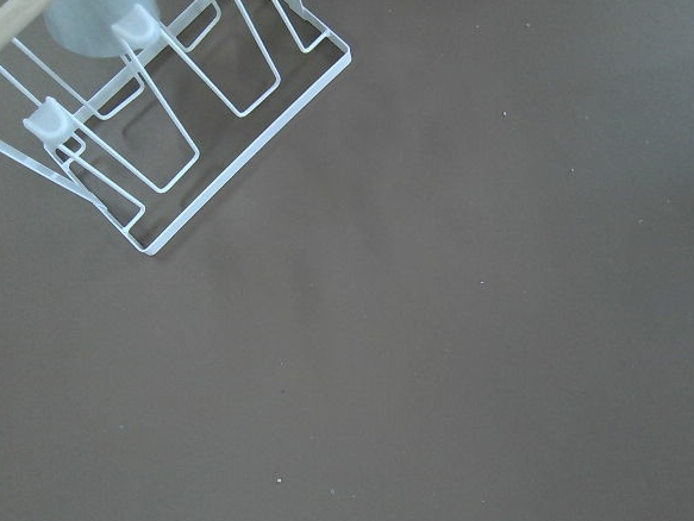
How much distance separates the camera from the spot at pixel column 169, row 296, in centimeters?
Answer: 42.5
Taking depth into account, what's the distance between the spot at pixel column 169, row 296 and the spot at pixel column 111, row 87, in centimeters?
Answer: 18.2
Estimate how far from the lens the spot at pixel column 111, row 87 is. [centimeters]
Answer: 45.5
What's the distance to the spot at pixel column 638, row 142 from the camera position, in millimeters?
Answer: 411
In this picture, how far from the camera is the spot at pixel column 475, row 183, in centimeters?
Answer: 41.7
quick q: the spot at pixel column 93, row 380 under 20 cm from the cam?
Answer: Nope.
